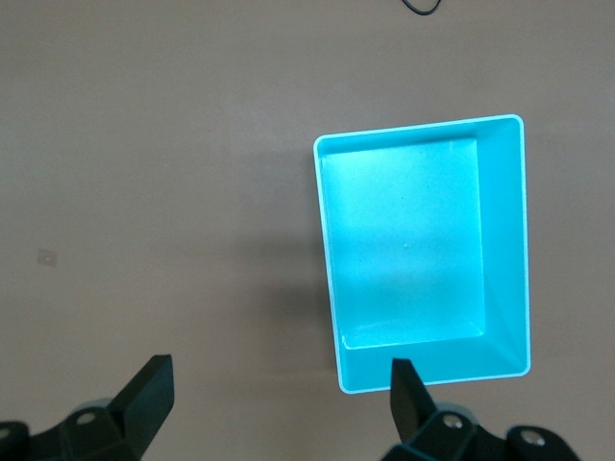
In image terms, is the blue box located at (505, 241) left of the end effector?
no
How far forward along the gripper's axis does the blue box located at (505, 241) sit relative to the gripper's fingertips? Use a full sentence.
Projected onto the approach axis, the distance from the fingertips to the blue box located at (505, 241) comes to 31.9 centimeters.
